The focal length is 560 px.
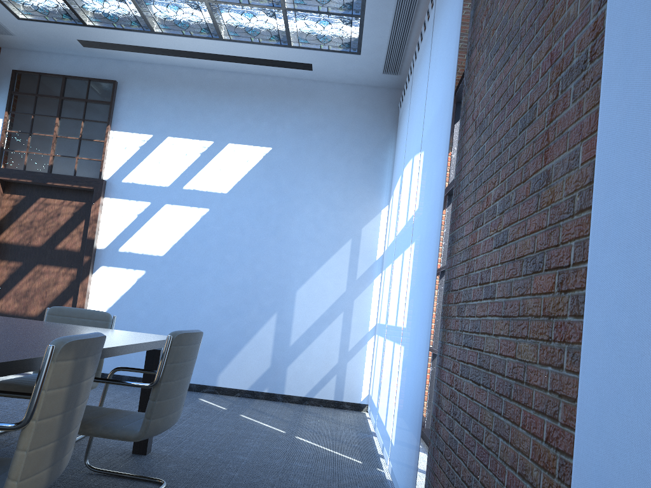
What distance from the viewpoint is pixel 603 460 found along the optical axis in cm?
102

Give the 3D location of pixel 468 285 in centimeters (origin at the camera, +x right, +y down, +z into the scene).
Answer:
(65, 9, 255)

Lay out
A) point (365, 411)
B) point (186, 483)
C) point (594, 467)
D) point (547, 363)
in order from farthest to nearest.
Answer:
point (365, 411)
point (186, 483)
point (547, 363)
point (594, 467)

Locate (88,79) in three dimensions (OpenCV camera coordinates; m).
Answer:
(-2.98, -2.35, 7.06)

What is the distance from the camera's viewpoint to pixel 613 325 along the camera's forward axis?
1.03 meters

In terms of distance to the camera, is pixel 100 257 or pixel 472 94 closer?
pixel 472 94

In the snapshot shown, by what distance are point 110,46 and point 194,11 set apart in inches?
91.3

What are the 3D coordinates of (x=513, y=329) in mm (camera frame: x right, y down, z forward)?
(617, 206, 1843)

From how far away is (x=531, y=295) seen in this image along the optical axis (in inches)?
67.3

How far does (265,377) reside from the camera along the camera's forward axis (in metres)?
6.77

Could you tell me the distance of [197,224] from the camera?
695 centimetres

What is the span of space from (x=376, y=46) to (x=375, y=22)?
0.49m

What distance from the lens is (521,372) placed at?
1.72 metres

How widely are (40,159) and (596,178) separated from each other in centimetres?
723

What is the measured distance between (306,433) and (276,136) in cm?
370

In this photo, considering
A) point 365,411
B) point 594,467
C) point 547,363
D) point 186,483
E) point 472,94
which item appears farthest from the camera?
point 365,411

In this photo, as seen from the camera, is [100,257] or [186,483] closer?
[186,483]

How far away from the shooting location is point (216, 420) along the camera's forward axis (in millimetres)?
5243

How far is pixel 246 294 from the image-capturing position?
6.87m

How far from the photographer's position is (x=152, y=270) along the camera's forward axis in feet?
22.7

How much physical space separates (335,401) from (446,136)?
4.30 meters

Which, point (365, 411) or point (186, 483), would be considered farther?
point (365, 411)

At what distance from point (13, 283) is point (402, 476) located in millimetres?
5734
